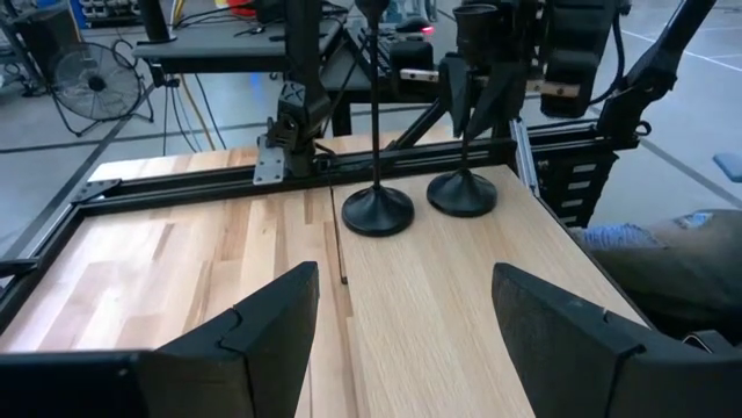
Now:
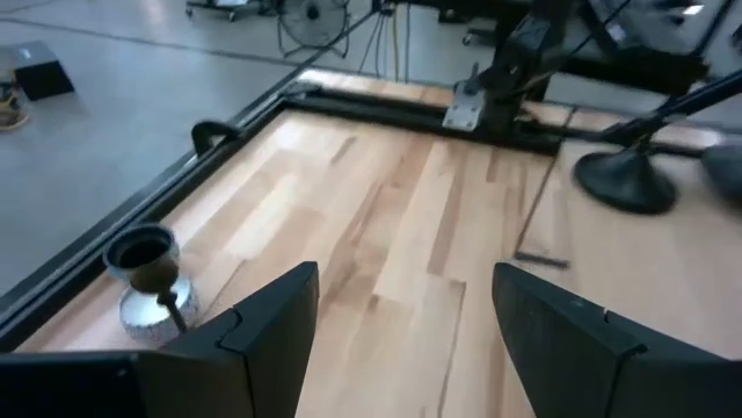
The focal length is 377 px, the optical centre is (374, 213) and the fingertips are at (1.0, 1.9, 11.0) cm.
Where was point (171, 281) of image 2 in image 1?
out of view
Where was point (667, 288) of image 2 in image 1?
[412, 290]
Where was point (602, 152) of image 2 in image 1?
[359, 192]
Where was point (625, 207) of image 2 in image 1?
[379, 234]
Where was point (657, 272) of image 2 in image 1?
[405, 279]
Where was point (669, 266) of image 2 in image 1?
[412, 271]
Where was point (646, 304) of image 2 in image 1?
[400, 308]
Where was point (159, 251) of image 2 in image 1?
out of view
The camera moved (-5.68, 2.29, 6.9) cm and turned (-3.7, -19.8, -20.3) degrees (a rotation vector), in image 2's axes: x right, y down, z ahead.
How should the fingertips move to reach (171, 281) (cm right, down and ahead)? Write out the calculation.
Same point in image 1: out of view, so can't triangulate
Estimated depth ≈ 20.5 cm
Right of the camera ≈ -11.2 cm
Down from the camera ≈ 3.8 cm
From the fingertips = (right, down, depth) - fingertips = (-11.2, 3.8, 20.5) - (1.0, 1.9, 11.0) = (-12.2, 1.9, 9.5) cm
Between the fingers? no
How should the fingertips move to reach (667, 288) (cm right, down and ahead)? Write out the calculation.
Same point in image 1: (412, 290)
Lens distortion: small
Corrected for the turn = (412, 290) rotated by (3.7, 19.8, 20.3) degrees = (521, 304)
Disparity in x = 521 - 667 = -146 px
Pixels from centre = 521 - 374 = 147 px
Depth = (focal length · move right - pixels from centre · move ahead) / disparity = (377 · (-5.68) - 147 · 6.9) / (-146) = (-2141.36 - 1014.3) / (-146) = -3155.66 / (-146) = 21.6 cm
Right of the camera ≈ 17.0 cm
Down from the camera ≈ 4.4 cm
From the fingertips = (right, down, depth) - fingertips = (17.0, 4.4, 21.6) - (1.0, 1.9, 11.0) = (16.0, 2.5, 10.6) cm
Between the fingers? no
